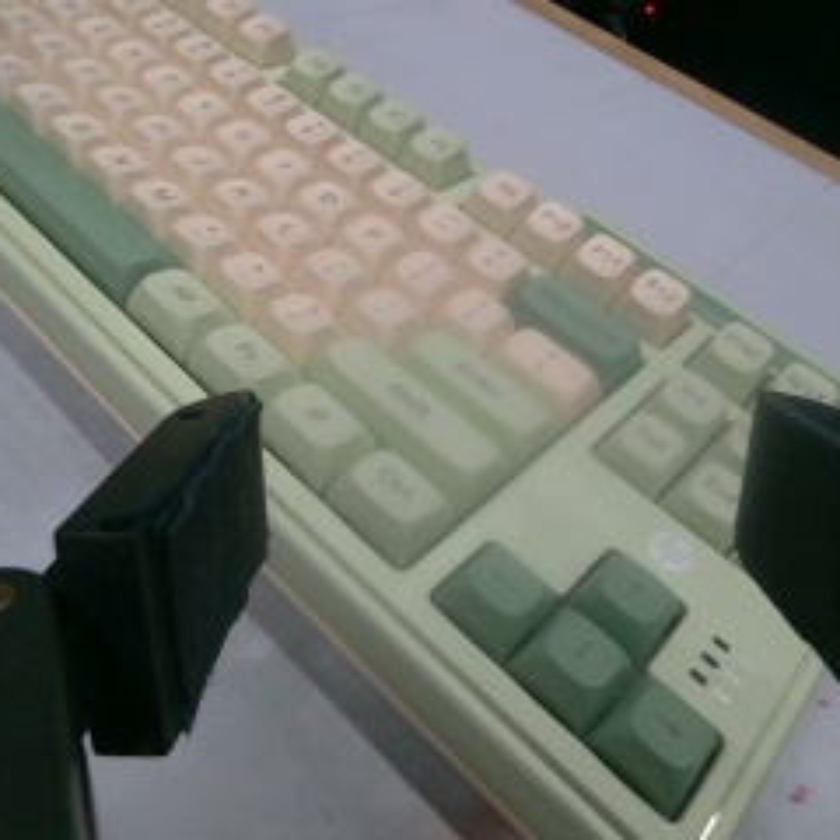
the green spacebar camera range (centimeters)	18.5
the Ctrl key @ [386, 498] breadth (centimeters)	2.3
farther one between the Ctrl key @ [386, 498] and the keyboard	keyboard
